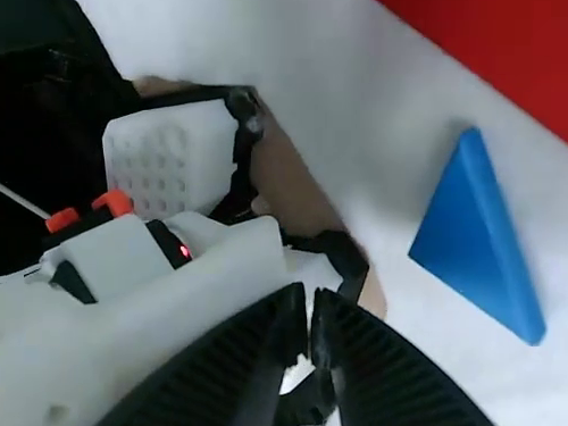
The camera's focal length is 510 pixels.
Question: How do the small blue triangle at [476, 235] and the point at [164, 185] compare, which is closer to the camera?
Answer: The small blue triangle at [476, 235].

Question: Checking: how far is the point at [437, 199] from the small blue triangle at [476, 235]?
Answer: ~1.1 cm.

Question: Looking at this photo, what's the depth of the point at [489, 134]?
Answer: ~10.2 cm.

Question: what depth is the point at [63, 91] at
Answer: ~22.1 cm.

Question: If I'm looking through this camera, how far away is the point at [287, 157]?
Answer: ~15.2 cm.

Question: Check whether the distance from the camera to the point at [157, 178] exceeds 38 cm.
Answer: No.

